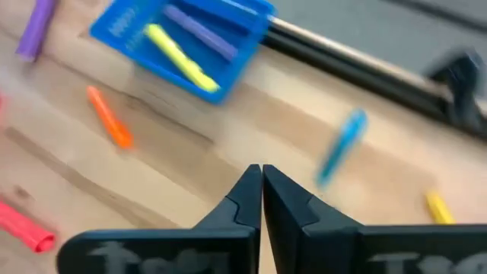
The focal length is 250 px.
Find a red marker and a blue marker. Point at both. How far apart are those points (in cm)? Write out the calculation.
Red marker: at (36, 237), depth: about 23.2 cm
Blue marker: at (354, 126), depth: about 25.6 cm
Difference across the image: about 32.8 cm
Depth difference = 25.6 - 23.2 = 2.4 cm
Total distance = sqrt(difference across the image^2 + depth difference^2) = sqrt(32.8^2 + 2.4^2) = 32.9 cm
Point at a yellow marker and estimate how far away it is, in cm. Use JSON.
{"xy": [154, 31], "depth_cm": 28.8}
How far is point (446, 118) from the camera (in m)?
0.241
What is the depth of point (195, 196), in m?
0.248
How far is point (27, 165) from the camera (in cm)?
26.9
